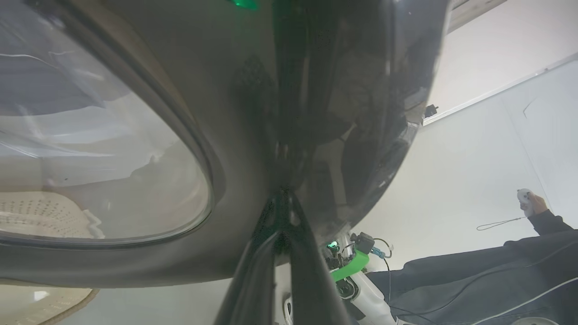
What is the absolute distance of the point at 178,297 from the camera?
560 mm

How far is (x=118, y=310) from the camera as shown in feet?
1.501

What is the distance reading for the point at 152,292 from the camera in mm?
528

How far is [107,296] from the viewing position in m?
0.456

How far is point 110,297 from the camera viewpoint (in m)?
0.459
